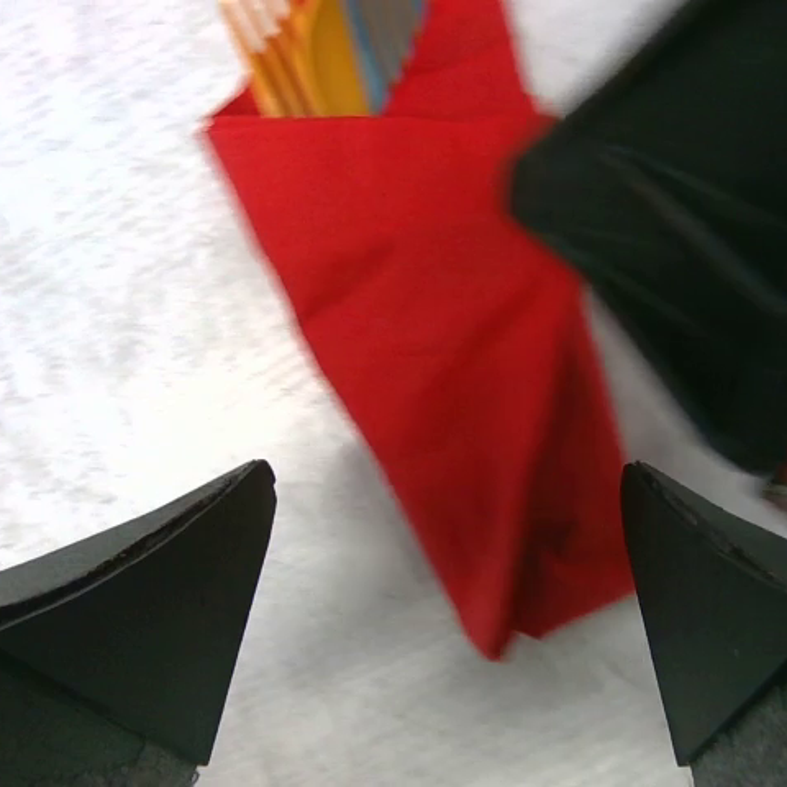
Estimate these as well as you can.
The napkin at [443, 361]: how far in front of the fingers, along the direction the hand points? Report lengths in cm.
3.5
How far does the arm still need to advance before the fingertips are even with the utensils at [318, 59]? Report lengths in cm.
9.1
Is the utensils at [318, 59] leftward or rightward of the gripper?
left
